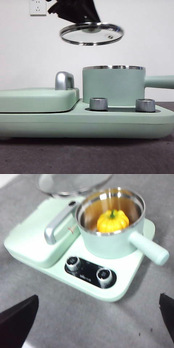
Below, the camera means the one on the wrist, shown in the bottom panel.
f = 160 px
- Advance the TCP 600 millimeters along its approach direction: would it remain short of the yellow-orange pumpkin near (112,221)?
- no
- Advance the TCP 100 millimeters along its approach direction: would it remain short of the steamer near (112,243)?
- yes
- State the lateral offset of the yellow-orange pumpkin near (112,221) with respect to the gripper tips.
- Probably 3.4 centimeters to the right.
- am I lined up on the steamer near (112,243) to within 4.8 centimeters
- yes
